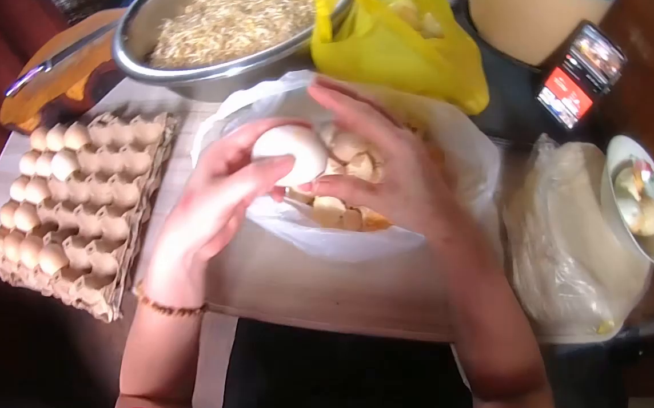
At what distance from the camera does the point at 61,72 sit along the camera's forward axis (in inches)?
20.40

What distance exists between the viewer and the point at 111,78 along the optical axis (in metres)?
0.554

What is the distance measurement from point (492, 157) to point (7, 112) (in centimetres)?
89.0

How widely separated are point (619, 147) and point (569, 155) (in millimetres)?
65

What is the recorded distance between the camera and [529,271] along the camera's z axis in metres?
0.325

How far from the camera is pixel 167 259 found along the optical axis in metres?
0.254

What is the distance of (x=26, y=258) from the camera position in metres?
0.352

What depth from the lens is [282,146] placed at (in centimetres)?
25.0

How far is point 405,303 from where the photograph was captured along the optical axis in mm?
342

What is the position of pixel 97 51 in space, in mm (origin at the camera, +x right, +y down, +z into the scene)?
(-453, -311, 542)

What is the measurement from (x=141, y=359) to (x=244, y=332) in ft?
1.031

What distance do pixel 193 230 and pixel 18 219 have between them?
1.274ft

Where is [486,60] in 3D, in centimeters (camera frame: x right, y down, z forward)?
(25.0, -22.1, 47.1)

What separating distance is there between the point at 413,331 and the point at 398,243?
0.091 m

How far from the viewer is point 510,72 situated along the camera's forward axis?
0.475 metres

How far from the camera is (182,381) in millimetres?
287

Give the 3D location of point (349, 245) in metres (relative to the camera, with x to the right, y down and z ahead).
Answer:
(0.023, 0.042, 0.351)
